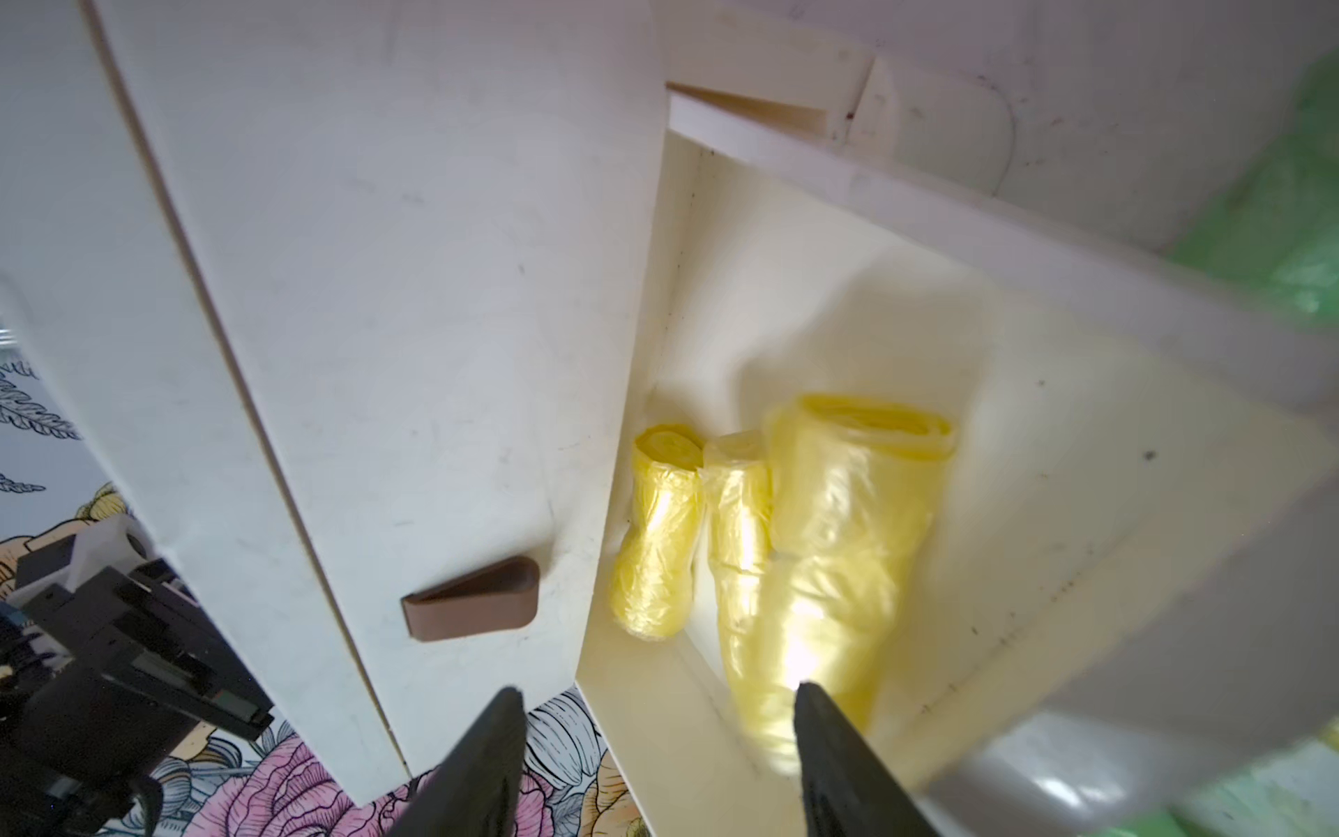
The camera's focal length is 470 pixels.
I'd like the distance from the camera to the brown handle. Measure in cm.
13.8
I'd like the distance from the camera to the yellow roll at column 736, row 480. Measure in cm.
14.8
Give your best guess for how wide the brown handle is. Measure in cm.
1.8
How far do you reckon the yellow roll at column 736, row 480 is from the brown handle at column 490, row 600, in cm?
8.1
